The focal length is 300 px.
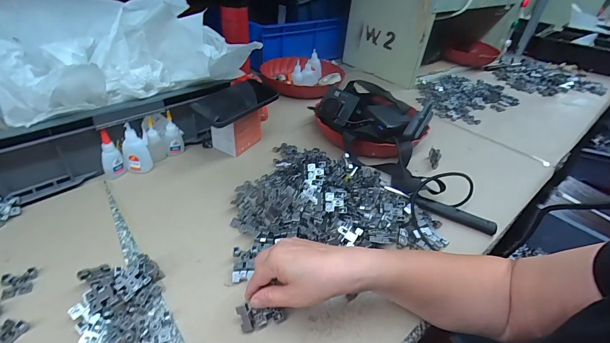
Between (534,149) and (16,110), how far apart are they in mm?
1005

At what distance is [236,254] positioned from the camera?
1.320ft

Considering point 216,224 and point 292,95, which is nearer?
point 216,224

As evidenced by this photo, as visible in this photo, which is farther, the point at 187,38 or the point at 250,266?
the point at 187,38

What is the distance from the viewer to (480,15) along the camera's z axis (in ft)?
3.451

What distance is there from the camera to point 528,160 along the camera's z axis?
700 mm

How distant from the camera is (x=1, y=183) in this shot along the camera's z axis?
433mm

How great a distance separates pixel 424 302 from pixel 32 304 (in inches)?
17.19

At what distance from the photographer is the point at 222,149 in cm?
61.3

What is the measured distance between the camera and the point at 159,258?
401 millimetres

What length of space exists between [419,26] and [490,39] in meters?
0.612

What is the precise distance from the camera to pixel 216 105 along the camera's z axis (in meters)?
0.598

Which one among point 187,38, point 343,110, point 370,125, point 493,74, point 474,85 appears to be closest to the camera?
point 187,38

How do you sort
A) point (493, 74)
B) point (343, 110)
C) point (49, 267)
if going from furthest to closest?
point (493, 74) > point (343, 110) > point (49, 267)

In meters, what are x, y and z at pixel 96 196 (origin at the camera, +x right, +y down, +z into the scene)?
(-0.344, 0.041, 0.488)

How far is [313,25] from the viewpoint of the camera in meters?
1.055

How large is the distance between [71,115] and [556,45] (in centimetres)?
179.6

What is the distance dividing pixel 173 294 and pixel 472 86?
101.7 centimetres

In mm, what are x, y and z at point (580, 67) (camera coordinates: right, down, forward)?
(1114, -420, 1264)

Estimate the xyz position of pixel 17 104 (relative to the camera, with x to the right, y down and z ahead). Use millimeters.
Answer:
(-410, -95, 418)

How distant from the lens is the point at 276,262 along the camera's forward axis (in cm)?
30.6

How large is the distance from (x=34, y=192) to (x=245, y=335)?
0.408 m
